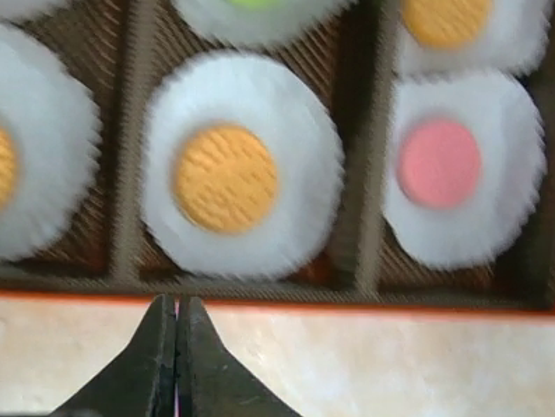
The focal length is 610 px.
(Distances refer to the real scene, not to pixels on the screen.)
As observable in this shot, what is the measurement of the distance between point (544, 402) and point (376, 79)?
0.698 ft

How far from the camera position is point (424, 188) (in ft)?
1.067

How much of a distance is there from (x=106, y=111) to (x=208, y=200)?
59mm

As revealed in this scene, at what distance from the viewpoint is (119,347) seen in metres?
0.266

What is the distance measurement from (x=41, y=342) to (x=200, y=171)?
0.338ft

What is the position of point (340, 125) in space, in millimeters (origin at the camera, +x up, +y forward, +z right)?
(39, 294, 28)

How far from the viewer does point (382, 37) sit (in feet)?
0.964

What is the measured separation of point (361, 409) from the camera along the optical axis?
1.039ft

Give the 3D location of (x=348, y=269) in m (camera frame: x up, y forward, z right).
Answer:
(-0.028, 0.286, 0.031)

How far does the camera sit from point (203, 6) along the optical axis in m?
0.268

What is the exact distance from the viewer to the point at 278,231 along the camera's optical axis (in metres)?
0.286

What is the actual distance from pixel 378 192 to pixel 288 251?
0.049 meters

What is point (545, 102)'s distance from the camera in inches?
13.98

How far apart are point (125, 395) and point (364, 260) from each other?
0.688ft

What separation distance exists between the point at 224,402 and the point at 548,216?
312 mm

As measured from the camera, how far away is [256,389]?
0.294ft

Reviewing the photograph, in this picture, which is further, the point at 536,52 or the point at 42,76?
the point at 536,52

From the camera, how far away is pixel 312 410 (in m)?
0.305

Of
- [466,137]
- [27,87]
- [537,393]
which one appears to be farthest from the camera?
[537,393]

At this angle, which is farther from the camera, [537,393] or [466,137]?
[537,393]

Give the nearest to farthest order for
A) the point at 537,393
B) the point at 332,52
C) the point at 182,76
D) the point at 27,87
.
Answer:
the point at 27,87 → the point at 182,76 → the point at 332,52 → the point at 537,393

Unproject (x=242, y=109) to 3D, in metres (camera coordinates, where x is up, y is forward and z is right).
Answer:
(0.044, 0.275, -0.017)
